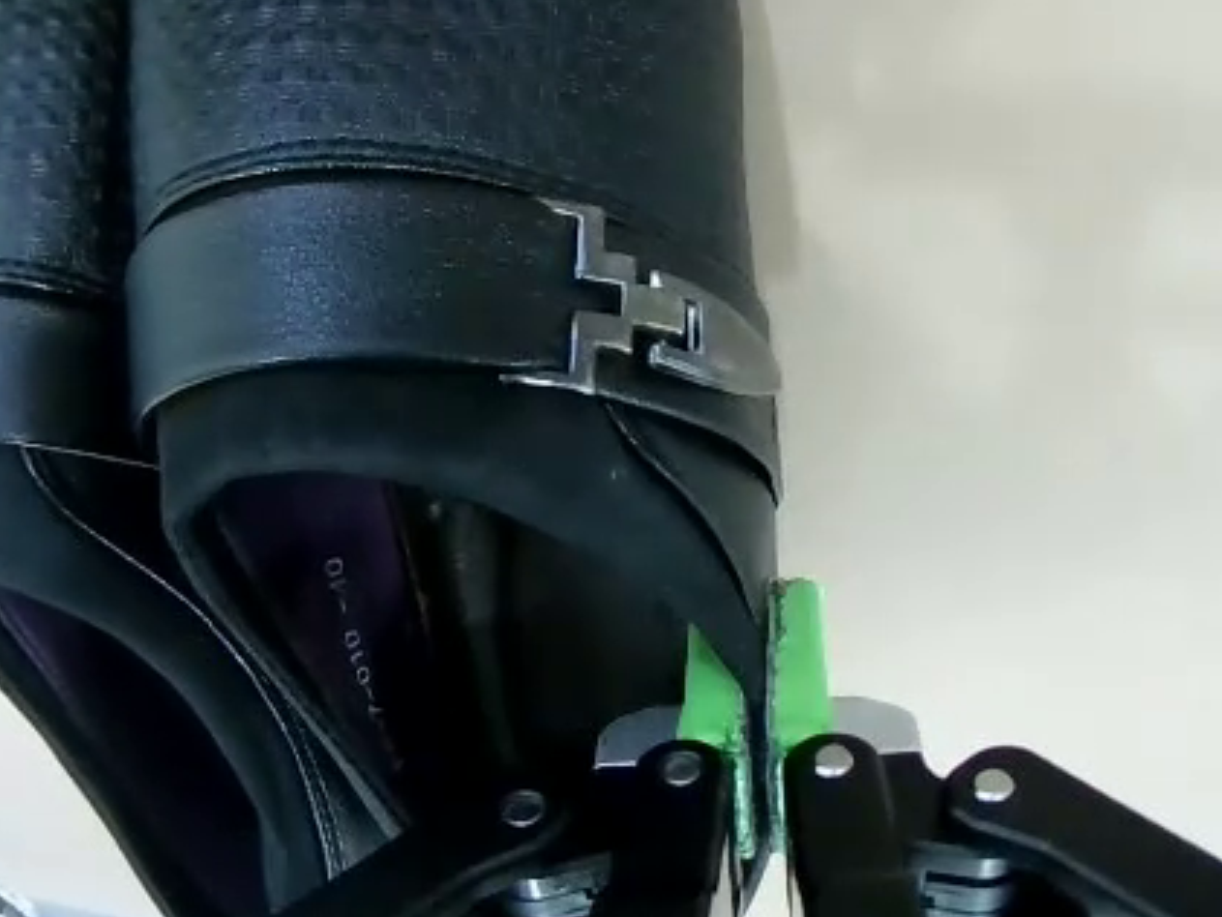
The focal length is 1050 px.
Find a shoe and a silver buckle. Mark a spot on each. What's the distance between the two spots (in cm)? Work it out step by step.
Shoe: at (454, 358), depth ~ 10.4 cm
Silver buckle: at (692, 338), depth ~ 12.0 cm
Offset across the image ~ 2.4 cm
Depth offset = 12.0 - 10.4 = 1.6 cm
Total distance = sqrt(offset across the image**2 + depth offset**2) = sqrt(2.4**2 + 1.6**2) = 2.9 cm
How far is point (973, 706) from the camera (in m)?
0.23
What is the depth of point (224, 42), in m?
0.12
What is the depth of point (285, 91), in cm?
11.1
